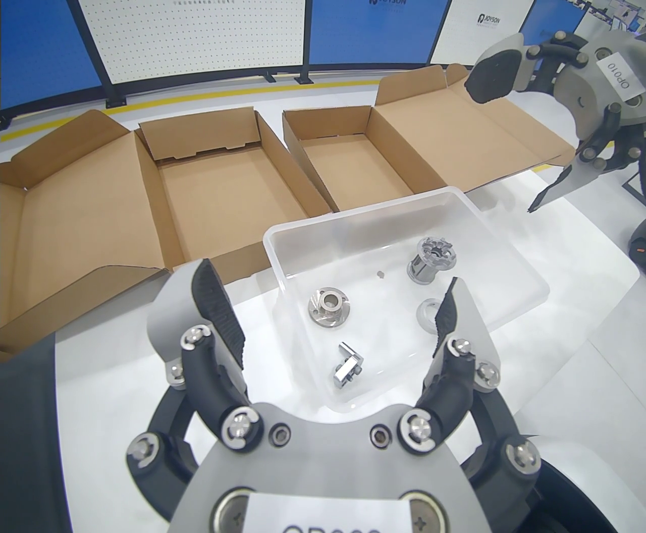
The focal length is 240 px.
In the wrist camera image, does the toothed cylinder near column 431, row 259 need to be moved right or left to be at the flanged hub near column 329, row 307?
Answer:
left
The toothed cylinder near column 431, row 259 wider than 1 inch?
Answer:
yes
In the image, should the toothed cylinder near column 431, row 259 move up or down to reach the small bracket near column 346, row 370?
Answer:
down
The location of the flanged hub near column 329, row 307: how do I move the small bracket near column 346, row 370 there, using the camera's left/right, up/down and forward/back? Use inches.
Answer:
0.7 inches to the left / 2.5 inches up / 2.2 inches forward
